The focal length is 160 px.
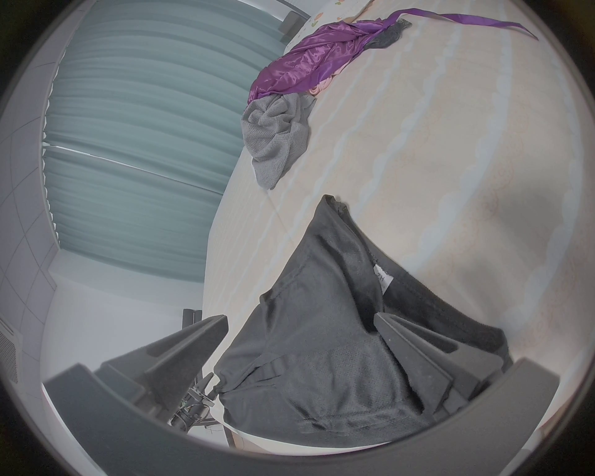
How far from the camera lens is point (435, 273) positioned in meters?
0.09

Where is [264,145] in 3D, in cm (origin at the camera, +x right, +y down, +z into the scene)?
(-6.4, -18.2, 28.5)

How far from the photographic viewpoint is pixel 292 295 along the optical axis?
182 millimetres

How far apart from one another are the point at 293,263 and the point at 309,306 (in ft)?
0.19

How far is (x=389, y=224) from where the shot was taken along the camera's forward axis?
12.3 cm

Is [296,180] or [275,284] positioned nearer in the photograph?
[275,284]

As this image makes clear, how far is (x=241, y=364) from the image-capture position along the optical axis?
26.0 cm

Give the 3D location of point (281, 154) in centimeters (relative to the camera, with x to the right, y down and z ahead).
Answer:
(-2.8, -15.3, 27.0)

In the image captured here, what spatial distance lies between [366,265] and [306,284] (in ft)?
0.23

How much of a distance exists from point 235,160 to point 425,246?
5.304 ft

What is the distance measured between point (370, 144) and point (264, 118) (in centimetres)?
20.2

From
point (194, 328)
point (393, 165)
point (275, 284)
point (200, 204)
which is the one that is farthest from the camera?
point (200, 204)

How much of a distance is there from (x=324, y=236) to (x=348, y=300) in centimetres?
7.0

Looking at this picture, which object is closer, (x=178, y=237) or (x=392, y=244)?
(x=392, y=244)

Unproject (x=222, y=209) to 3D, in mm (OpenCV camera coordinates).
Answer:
(-526, -203, 1051)

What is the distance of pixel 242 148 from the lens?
1316mm

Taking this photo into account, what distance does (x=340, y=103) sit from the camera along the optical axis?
213 millimetres

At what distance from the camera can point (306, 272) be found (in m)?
0.17

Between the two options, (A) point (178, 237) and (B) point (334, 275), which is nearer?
(B) point (334, 275)

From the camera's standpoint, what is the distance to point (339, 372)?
0.11m

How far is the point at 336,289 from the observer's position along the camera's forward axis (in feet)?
0.44

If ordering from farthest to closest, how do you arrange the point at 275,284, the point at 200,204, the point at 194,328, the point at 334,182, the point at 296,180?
the point at 200,204 → the point at 296,180 → the point at 275,284 → the point at 334,182 → the point at 194,328

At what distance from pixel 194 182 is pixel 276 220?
1.53 m
